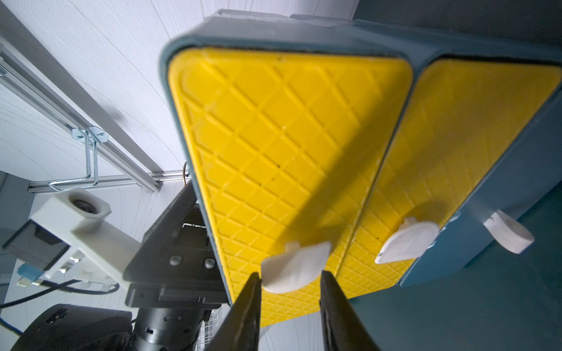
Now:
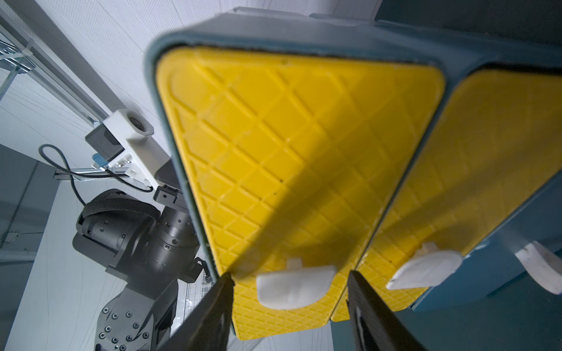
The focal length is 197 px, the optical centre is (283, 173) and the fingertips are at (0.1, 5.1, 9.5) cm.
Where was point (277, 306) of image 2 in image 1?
[280, 290]
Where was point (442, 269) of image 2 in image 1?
[422, 239]
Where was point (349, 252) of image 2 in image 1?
[341, 231]
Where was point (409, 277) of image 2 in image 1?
[395, 250]
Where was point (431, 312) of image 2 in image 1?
[416, 286]
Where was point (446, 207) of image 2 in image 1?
[422, 183]
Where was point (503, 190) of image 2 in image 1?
[468, 164]
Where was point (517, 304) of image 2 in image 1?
[489, 271]
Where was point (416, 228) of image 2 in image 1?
[398, 204]
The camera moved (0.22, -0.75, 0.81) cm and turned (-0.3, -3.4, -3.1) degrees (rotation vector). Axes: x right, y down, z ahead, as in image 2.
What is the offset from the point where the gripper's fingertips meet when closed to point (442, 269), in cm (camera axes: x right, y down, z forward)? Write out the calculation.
Match in image 1: (422, 239)
Lens distortion: small
Corrected for the turn = (422, 239) rotated by (0.3, 3.4, 3.1) degrees = (436, 249)
Disparity in y = 249 - 269 = -20 px
Pixels from centre = 249 - 173 = 76 px
Depth = (focal length · move down - pixels from centre · move ahead) / disparity = (197 · (-0.75) - 76 · 0.81) / (-20) = (-147.75 - 61.56) / (-20) = -209.31 / (-20) = 10.5 cm
Right of the camera ≈ 8.4 cm
Down from the camera ≈ 4.8 cm
Offset = (right, down, depth) - fingertips = (8.4, 4.8, 10.5) - (0.1, 5.1, 9.5) = (8.3, -0.3, 1.0) cm
Between the fingers? no
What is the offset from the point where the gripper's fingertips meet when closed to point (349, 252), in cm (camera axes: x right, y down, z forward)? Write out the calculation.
Match in image 1: (341, 231)
Lens distortion: small, but non-square pixels can throw off triangulation
Depth ≈ 9.7 cm
Right of the camera ≈ 3.2 cm
Down from the camera ≈ 3.6 cm
Offset = (right, down, depth) - fingertips = (3.2, 3.6, 9.7) - (0.1, 5.1, 9.5) = (3.1, -1.5, 0.2) cm
Between the fingers? maybe
